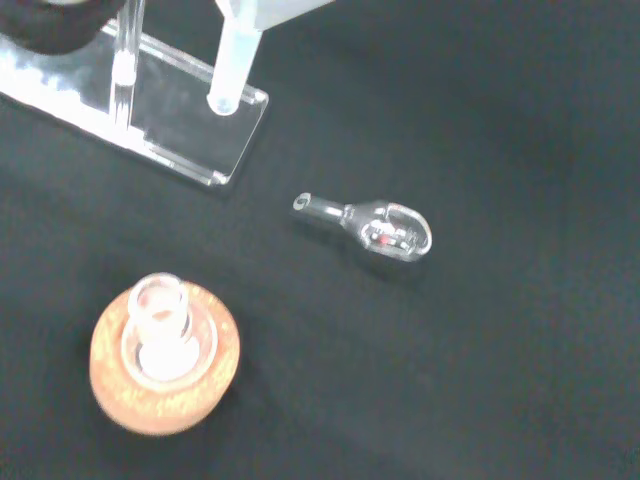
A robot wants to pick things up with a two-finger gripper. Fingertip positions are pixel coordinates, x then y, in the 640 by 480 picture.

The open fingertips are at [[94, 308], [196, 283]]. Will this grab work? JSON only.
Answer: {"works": true}

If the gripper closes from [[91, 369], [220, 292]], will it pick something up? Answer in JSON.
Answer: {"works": true}

